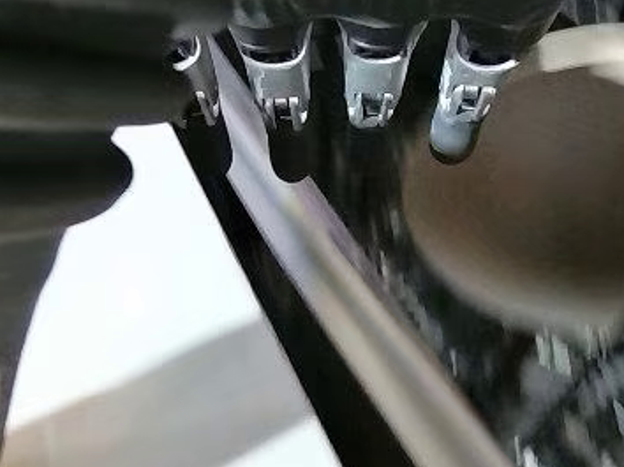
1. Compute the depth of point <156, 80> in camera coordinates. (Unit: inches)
2.6 inches
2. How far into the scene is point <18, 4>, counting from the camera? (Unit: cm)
5.1 centimetres
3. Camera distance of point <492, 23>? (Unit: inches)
3.9 inches
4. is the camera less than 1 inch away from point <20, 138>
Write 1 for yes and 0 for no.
0
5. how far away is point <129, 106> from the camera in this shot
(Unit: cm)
6.4 centimetres
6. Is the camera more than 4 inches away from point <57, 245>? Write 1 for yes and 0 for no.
0
